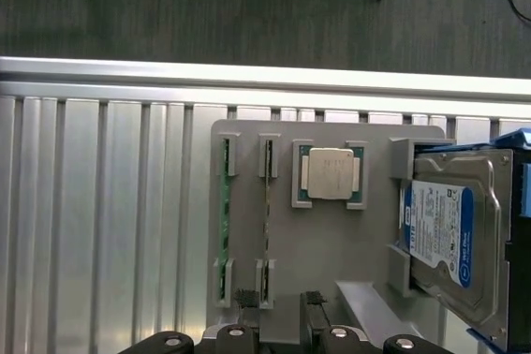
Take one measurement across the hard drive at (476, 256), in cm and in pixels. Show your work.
Real span ≈ 10.0 cm
Opposite edges: (474, 329), (479, 150)
Span in the image = √((479 − 474)² + (329 − 150)²) = 179 px
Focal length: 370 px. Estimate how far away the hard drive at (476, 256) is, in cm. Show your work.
Distance from the camera = focal length × real span / span in the image = 370 × 10.0 / 179 = 20.7 cm
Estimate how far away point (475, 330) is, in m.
0.205
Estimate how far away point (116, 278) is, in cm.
33.6
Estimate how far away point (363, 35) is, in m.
1.175
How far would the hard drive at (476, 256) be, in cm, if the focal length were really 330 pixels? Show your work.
Distance from the camera = focal length × real span / span in the image = 330 × 10.0 / 179 = 18.4 cm
